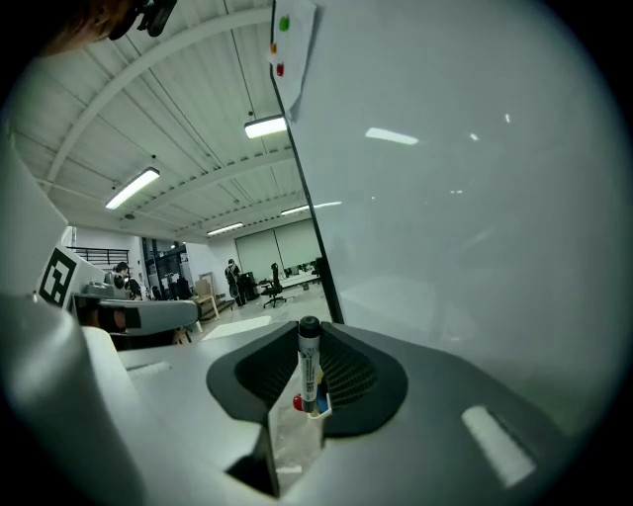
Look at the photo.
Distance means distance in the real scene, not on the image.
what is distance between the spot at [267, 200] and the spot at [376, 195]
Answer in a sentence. Taking depth into account, the spot at [267, 200] and the spot at [376, 195] are 14.0 feet apart.
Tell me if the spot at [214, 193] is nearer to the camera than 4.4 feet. no
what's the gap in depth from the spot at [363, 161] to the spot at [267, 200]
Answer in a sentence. The spot at [267, 200] is more remote from the camera than the spot at [363, 161] by 12.5 feet.
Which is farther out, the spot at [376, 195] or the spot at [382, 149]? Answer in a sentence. When the spot at [376, 195] and the spot at [382, 149] are compared by camera distance, the farther is the spot at [376, 195].
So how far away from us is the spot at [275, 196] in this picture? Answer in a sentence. The spot at [275, 196] lies at roughly 12.6 feet from the camera.
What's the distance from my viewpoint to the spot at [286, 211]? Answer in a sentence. The distance between the lens and the spot at [286, 211] is 13.5 feet.
